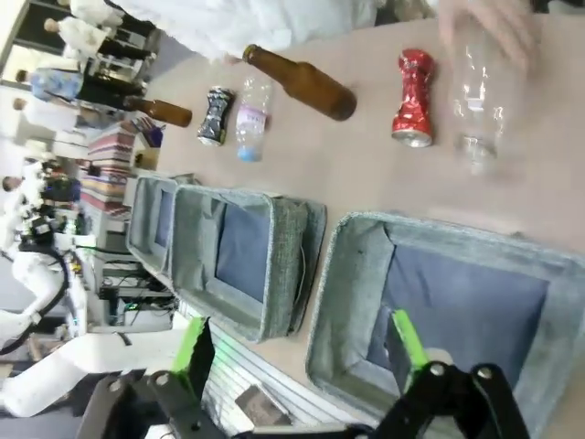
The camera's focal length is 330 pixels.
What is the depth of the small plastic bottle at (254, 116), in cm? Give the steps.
Real span ≈ 5.6 cm
Endpoints: (238, 114), (267, 119)
Span in the image = sqrt((267 - 238)^2 + (119 - 114)^2) = 29 px
Depth = focal length * real span / span in the image = 330 * 5.6 / 29 = 63.7 cm
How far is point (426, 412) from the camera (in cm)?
8.2
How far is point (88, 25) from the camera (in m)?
3.06
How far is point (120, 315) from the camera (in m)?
2.31
